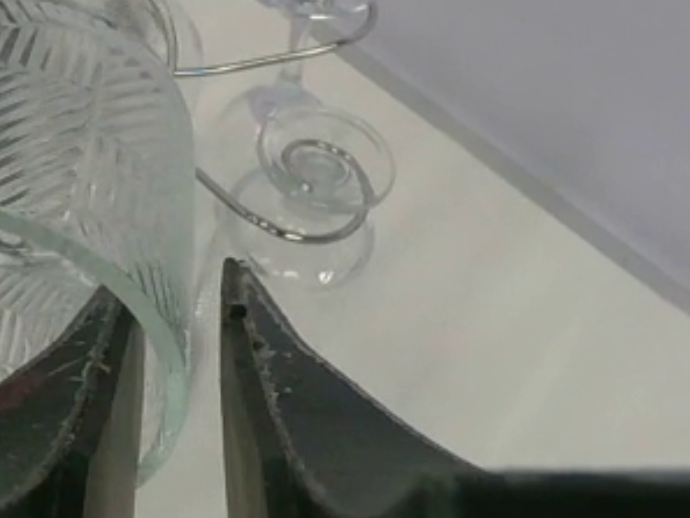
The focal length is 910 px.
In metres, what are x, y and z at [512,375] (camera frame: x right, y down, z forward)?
(0.122, 0.085, 0.722)

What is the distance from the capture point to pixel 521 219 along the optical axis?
0.796 meters

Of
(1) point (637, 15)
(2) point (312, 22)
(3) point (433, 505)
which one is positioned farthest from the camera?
(1) point (637, 15)

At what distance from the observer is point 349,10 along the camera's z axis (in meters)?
0.396

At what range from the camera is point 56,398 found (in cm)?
9.0

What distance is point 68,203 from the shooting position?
0.467 feet

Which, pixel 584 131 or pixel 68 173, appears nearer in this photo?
pixel 68 173

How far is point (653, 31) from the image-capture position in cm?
66.9

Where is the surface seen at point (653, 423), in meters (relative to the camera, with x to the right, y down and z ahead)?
(0.226, 0.120, 0.733)

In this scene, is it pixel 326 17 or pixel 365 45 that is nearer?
pixel 326 17

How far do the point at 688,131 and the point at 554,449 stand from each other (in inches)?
9.99

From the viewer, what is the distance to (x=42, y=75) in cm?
15.8

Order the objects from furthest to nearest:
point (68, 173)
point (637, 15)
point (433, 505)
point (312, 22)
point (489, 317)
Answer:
1. point (489, 317)
2. point (637, 15)
3. point (312, 22)
4. point (68, 173)
5. point (433, 505)

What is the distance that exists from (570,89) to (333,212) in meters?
0.450

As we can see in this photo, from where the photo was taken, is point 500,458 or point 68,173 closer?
point 68,173

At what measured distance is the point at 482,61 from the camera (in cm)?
78.1

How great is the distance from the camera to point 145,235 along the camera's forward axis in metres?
0.155

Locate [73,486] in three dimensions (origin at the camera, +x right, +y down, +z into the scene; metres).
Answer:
(-0.023, 0.019, 0.076)

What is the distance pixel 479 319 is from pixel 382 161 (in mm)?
155

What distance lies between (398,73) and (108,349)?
76.1cm

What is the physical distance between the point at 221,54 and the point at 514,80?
0.254 meters

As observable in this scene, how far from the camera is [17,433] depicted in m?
0.081
